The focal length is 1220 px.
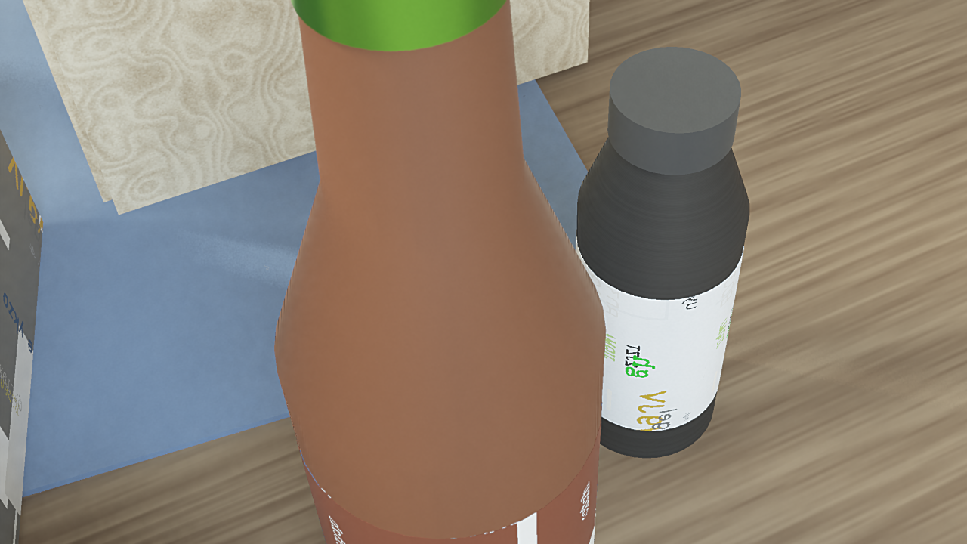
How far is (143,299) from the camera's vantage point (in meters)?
0.405

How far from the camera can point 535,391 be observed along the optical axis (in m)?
0.199

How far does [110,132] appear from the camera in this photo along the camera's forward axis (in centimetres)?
40.5

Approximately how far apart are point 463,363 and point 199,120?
9.97 inches

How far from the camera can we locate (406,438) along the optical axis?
198mm

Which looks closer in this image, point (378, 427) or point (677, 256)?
point (378, 427)

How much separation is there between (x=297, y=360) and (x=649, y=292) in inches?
4.78

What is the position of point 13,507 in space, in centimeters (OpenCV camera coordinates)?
(-13.4, 6.7, 34.8)

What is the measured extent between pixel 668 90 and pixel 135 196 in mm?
223

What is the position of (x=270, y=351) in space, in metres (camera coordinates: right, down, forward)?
(-0.068, 0.025, 0.388)

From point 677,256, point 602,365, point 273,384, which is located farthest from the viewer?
point 273,384

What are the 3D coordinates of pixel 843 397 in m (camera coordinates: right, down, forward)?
(0.110, 0.038, 0.372)

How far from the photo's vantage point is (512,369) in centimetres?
19.5

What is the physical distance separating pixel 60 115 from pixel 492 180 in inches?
13.25

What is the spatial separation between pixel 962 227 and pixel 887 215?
25 millimetres

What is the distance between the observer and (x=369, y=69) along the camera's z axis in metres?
0.156

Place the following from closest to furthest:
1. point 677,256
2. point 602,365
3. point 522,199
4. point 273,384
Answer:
point 522,199 < point 602,365 < point 677,256 < point 273,384

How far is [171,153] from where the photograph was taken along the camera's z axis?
421 mm

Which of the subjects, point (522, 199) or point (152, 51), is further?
point (152, 51)

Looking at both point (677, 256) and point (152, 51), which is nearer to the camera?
point (677, 256)

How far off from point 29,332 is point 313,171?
11.3 centimetres

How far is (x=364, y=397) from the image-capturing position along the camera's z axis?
0.644 feet

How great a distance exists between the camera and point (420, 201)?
0.566 ft
